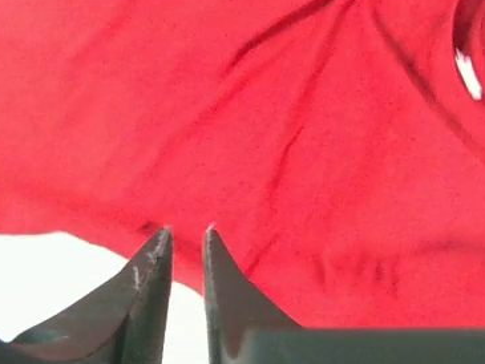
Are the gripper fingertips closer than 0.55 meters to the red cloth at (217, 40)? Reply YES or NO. YES
